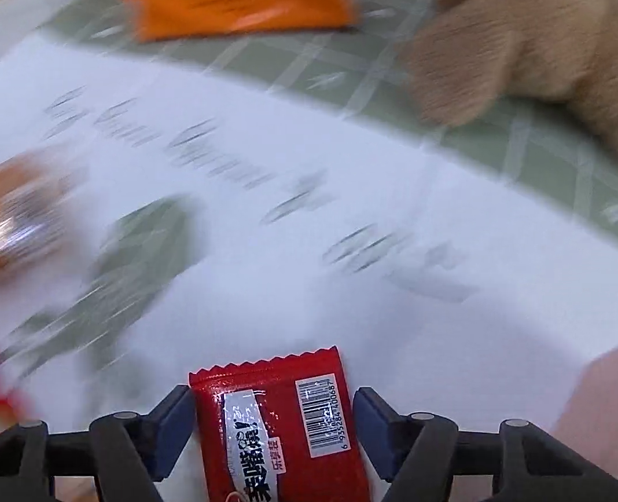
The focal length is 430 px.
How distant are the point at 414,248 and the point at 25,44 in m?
0.328

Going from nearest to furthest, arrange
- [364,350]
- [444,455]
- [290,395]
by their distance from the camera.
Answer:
[444,455] → [290,395] → [364,350]

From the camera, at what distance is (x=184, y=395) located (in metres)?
0.117

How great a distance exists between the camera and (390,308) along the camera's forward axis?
17.2cm

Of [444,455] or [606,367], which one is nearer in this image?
[444,455]

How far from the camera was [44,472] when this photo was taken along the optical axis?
6.0cm

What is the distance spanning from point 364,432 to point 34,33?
36.9 cm

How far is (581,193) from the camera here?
0.665ft

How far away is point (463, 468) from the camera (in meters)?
0.080

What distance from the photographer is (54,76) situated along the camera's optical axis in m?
0.252

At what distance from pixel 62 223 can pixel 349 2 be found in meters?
0.242

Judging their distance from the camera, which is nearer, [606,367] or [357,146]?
[606,367]

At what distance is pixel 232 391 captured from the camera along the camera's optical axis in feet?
0.405

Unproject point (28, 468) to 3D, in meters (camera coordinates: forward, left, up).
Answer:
(0.059, 0.051, -0.039)

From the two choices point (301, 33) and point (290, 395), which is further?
point (301, 33)

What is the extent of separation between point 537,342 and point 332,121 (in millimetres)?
147

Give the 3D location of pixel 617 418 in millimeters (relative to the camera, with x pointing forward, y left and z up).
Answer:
(105, -101, -50)

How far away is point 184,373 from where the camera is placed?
0.158m

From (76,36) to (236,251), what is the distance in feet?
0.807

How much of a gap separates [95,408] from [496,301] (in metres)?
0.173

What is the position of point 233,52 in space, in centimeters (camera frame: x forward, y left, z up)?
(25.1, 4.5, 12.7)

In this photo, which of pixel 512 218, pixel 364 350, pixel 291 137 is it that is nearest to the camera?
pixel 364 350

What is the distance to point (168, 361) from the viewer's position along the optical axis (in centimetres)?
16.0
